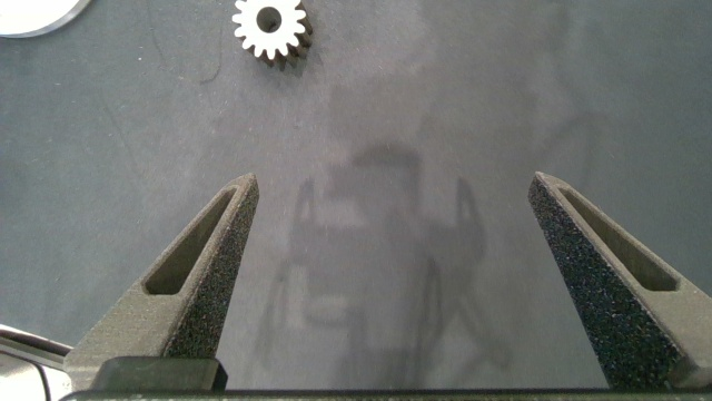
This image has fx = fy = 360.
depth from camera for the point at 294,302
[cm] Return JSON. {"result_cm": 25.5}
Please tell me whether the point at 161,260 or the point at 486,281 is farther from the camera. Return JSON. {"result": "point at 486,281"}
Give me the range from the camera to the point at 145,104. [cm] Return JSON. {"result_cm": 24.1}
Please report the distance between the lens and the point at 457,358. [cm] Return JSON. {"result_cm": 25.5}
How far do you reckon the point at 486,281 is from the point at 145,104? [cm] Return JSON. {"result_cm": 26.1}
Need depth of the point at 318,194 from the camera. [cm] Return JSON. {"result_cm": 24.4}
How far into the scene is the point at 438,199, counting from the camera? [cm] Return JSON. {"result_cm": 24.1}
